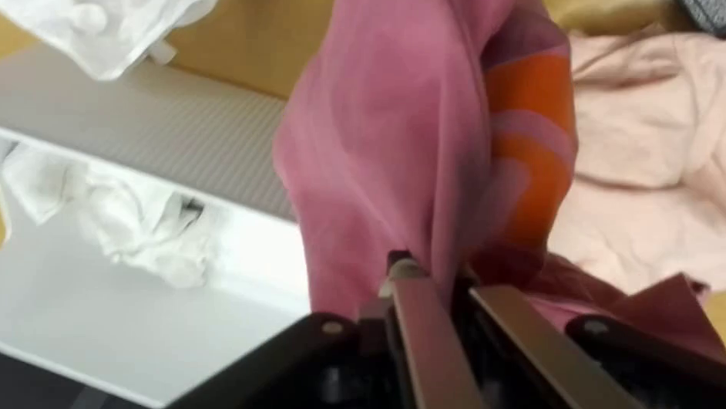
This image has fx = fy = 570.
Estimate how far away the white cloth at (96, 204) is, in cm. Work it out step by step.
True span ≈ 20.3 cm
Edges: (2, 167), (212, 251)
Apparent span = sqrt((212 - 2)^2 + (251 - 167)^2) = 226 px
Distance = focal length * true span / apparent span = 570 * 20.3 / 226 = 51.2 cm
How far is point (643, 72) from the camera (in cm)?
35.9
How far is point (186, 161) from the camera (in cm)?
37.5
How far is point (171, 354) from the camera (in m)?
0.596
